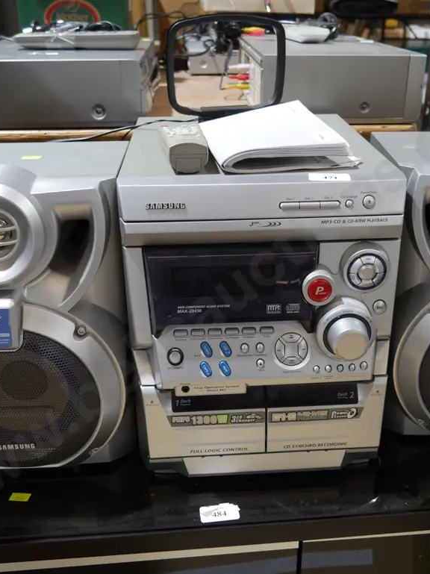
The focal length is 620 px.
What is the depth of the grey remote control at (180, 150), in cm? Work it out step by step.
Edge pixels: (183, 121), (183, 174)
True size across the line of sight ≈ 5.5 cm
Apparent size = 174 - 121 = 53 px
Distance = focal length * true size / apparent size = 620 * 5.5 / 53 = 64.3 cm
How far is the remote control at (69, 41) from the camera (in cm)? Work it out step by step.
Edge pixels: (13, 40), (140, 40)
True size across the line of sight ≈ 21.6 cm
Apparent size = 140 - 13 = 127 px
Distance = focal length * true size / apparent size = 620 * 21.6 / 127 = 105.4 cm
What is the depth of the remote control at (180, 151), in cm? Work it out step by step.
Edge pixels: (183, 122), (183, 174)
True size across the line of sight ≈ 5.5 cm
Apparent size = 174 - 122 = 52 px
Distance = focal length * true size / apparent size = 620 * 5.5 / 52 = 65.6 cm
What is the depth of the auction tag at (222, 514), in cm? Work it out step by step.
Edge pixels: (199, 515), (240, 510)
True size across the line of sight ≈ 4.2 cm
Apparent size = sqrt((240 - 199)^2 + (515 - 510)^2) = 41 px
Distance = focal length * true size / apparent size = 620 * 4.2 / 41 = 63.5 cm
